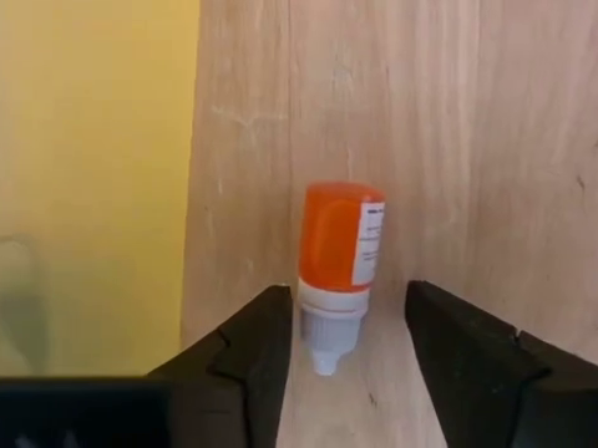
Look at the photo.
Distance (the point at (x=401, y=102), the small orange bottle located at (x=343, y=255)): 4 cm
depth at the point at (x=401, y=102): 9 cm
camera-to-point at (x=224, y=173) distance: 10 cm
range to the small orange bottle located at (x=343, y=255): 8 cm
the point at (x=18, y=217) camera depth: 11 cm
